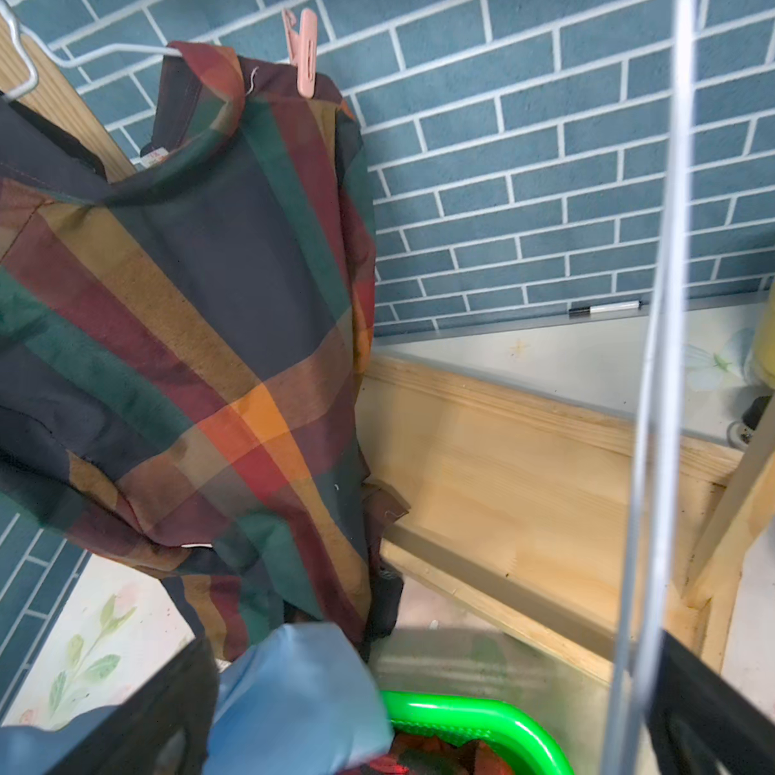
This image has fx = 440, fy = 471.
(1) Going by the image alone, is the pink clothespin at (x=301, y=41) on the right or the left of the plaid shirt at (x=134, y=359)?
Solution: right
(2) is the pink clothespin at (x=301, y=41) left or right of the green basket at (x=460, y=719) in this picture?
Solution: left
(3) If the robot picked up the pink clothespin at (x=301, y=41), which way would it have to carry it in the image to reach the plaid shirt at (x=134, y=359), down or up?
Solution: down
